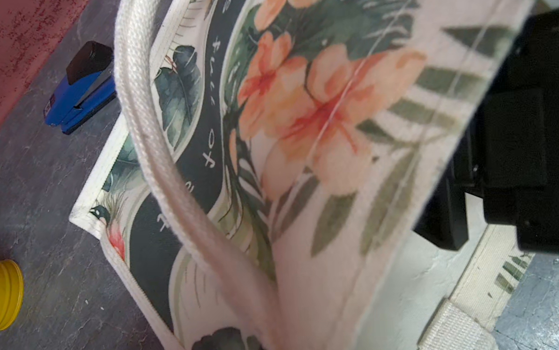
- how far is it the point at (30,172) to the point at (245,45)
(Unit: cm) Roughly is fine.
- 53 centimeters.
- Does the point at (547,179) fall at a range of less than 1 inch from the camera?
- Nope.
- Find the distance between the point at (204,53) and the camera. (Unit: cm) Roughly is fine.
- 18 centimeters.
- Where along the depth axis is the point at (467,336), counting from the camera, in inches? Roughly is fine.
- 9 inches.
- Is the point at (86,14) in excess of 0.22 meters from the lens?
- Yep.
